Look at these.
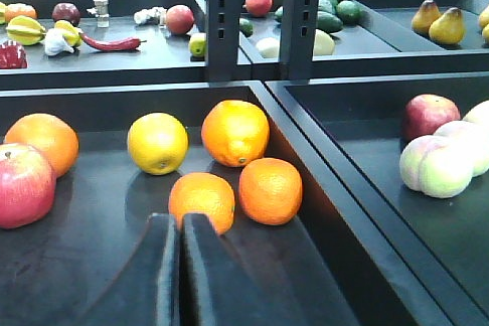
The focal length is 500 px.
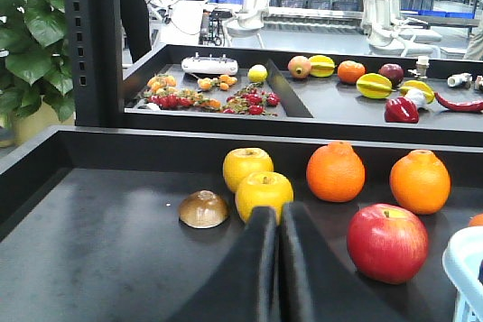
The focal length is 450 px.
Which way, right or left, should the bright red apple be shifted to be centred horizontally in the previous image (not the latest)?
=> Right
